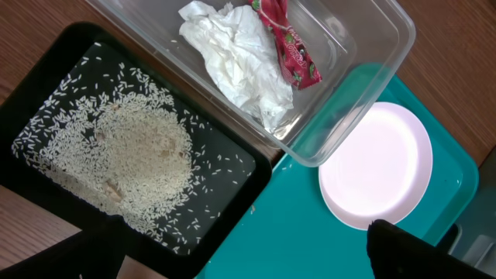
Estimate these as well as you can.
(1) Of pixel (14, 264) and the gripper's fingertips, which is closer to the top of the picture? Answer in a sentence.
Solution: The gripper's fingertips are nearer the top of the picture than pixel (14, 264).
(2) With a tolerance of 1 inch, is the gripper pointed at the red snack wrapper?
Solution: No
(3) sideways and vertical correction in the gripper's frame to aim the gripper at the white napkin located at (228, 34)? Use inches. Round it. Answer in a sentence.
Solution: The in-plane displacement from the gripper axis to the white napkin located at (228, 34) amounts to 1 inch to the left and 2 inches up.
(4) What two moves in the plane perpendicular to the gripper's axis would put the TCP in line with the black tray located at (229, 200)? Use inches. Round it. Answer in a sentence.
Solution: To line the gripper up with the black tray located at (229, 200) in its own frame, it should move 1 inch left and 6 inches down.
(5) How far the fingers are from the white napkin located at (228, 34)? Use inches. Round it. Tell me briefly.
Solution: Distance from the fingertips to the white napkin: 10 inches.
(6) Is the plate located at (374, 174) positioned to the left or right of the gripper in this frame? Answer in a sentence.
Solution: Aligning the TCP with the plate located at (374, 174) requires a shift to the right.
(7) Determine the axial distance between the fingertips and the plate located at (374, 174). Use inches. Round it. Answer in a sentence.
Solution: Along the gripper's pointing direction, the plate located at (374, 174) lies ahead of the fingertips by 10 inches.
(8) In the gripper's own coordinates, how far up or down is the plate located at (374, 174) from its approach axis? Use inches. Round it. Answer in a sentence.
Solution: In gripper coordinates, the vertical correction needed to align with the plate located at (374, 174) is 6 inches down.
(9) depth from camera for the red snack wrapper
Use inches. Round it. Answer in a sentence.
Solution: In this image, the depth of the red snack wrapper is roughly 11 inches.
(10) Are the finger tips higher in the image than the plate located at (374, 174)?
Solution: No.
